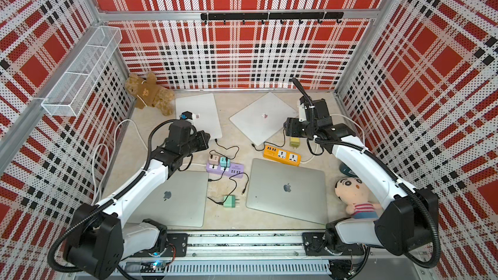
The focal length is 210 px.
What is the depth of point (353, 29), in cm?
98.8
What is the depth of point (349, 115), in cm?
118.1
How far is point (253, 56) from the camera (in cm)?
112.3
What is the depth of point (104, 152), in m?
0.981
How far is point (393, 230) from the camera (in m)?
0.426
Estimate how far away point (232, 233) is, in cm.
78.7
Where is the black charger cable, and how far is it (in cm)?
(232, 176), 87.9 cm
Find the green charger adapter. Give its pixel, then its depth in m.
(231, 200), 0.828 m
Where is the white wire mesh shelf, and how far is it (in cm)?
(73, 86), 72.5 cm
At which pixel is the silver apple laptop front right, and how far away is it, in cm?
(289, 190), 86.2 cm
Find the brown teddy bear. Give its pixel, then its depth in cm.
(146, 92), 111.7 cm
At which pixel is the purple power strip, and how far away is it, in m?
(234, 169), 0.902 m
